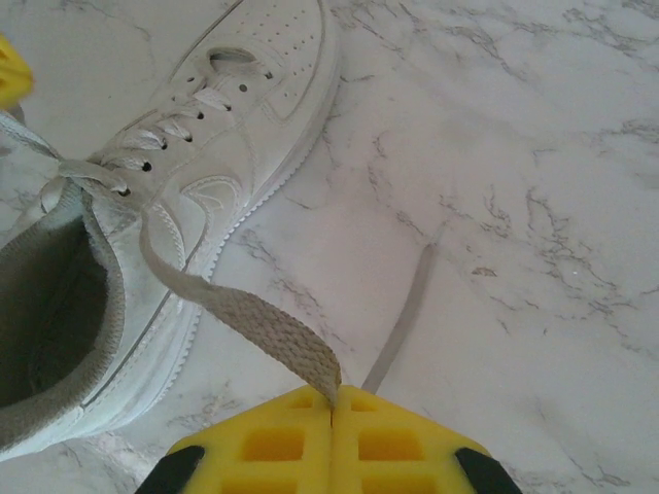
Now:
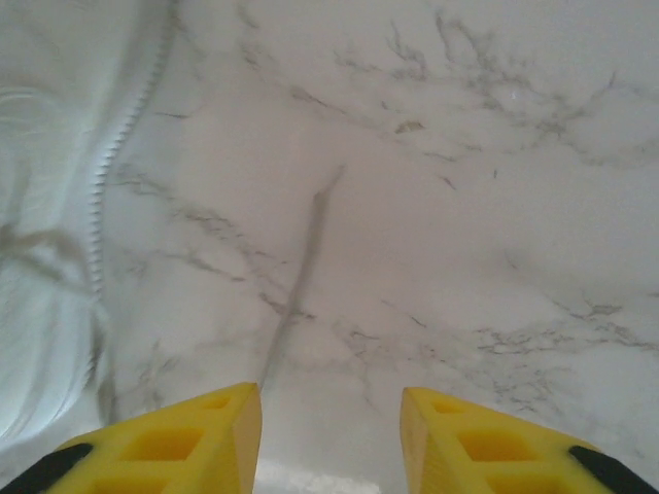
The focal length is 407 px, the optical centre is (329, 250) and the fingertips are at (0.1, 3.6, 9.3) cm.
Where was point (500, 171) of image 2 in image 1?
[550, 330]
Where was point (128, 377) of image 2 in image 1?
[194, 404]
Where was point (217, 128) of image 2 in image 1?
[330, 224]
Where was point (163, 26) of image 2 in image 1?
[315, 137]
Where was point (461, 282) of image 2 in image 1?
[494, 413]
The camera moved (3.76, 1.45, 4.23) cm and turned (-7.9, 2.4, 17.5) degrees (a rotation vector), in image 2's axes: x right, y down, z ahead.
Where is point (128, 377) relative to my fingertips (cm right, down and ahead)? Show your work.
Match in image 1: (194, 404)
Lens distortion: small
Corrected for the turn = (194, 404) rotated by (7.9, -2.4, -17.5) degrees = (225, 379)
Disparity in x = 225 − 128 = 97 px
Pixels from centre = 225 − 329 = -104 px
Depth = (focal length × move right − pixels from centre × move ahead) / disparity = (407 × 3.76 − (-104) × 4.23) / 97 = (1530.32 − (-439.92)) / 97 = 1970.24 / 97 = 20.3 cm
Right of the camera = (x − centre x) × depth / focal length = (128 − 329) × 20.3 / 407 = -10.0 cm
Down from the camera = (y − centre y) × depth / focal length = (377 − 250) × 20.3 / 407 = 6.3 cm
Offset = (right, down, depth) − fingertips = (-10.0, 6.3, 20.3) − (0.1, 3.6, 9.3) = (-10.1, 2.7, 11.0) cm
Between the fingers? no
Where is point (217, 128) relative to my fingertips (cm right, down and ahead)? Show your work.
Match in image 1: (330, 224)
Lens distortion: small
Corrected for the turn = (330, 224) rotated by (7.9, -2.4, -17.5) degrees = (296, 171)
Disparity in x = 296 − 217 = 79 px
Pixels from centre = 296 − 329 = -33 px
Depth = (focal length × move right − pixels from centre × move ahead) / disparity = (407 × 3.76 − (-33) × 4.23) / 79 = (1530.32 − (-139.59)) / 79 = 1669.91 / 79 = 21.1 cm
Right of the camera = (x − centre x) × depth / focal length = (217 − 329) × 21.1 / 407 = -5.8 cm
Down from the camera = (y − centre y) × depth / focal length = (128 − 250) × 21.1 / 407 = -6.3 cm
Offset = (right, down, depth) − fingertips = (-5.8, -6.3, 21.1) − (0.1, 3.6, 9.3) = (-5.9, -9.9, 11.8) cm
Between the fingers? no
